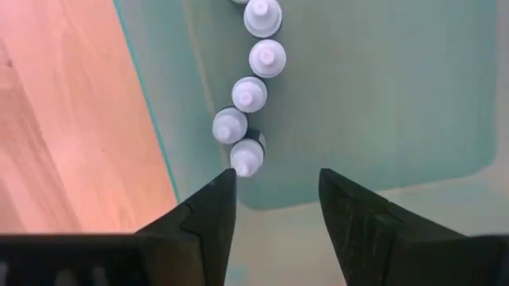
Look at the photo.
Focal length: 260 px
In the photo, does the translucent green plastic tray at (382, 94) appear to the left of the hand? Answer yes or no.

No.

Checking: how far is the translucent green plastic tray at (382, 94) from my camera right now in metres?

0.154

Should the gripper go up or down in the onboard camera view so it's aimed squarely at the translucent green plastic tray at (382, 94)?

up

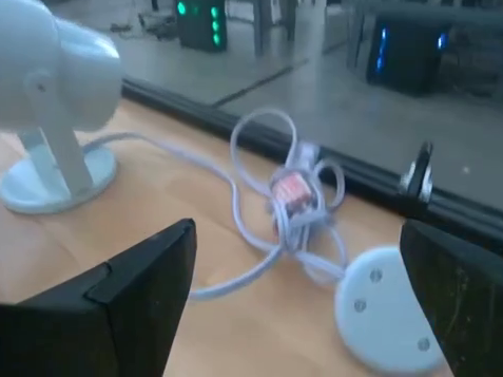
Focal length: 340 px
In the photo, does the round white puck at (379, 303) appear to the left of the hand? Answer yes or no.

No.

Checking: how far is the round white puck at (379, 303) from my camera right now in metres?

0.197

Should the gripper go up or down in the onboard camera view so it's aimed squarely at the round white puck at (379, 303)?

down

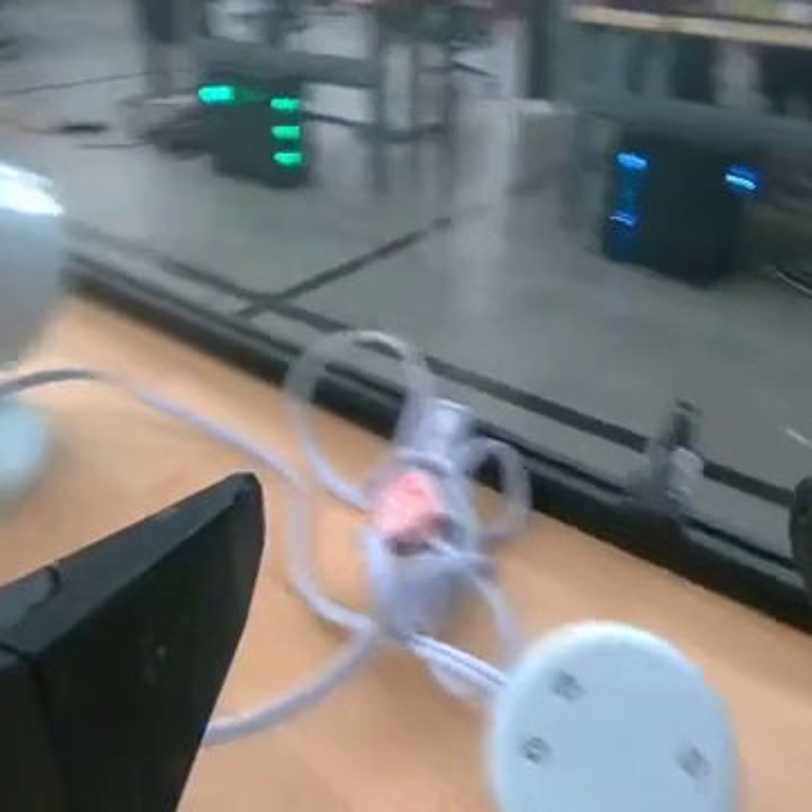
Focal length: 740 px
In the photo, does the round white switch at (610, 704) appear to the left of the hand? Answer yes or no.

No.

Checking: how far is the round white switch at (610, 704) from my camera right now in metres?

0.209

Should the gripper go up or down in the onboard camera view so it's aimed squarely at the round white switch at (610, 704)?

down

